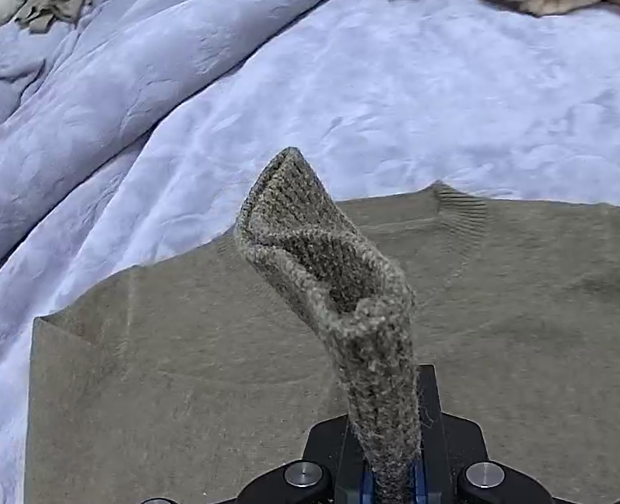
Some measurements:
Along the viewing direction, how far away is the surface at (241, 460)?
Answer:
The camera is 25.3 centimetres from the surface at (241, 460).
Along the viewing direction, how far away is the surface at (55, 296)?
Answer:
The camera is 38.3 centimetres from the surface at (55, 296).
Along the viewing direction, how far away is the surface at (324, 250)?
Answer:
The camera is 8.4 centimetres from the surface at (324, 250).
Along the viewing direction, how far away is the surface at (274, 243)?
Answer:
The camera is 8.4 centimetres from the surface at (274, 243).
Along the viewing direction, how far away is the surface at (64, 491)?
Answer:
The camera is 26.4 centimetres from the surface at (64, 491).
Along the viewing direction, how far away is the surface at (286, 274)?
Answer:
The camera is 8.0 centimetres from the surface at (286, 274).
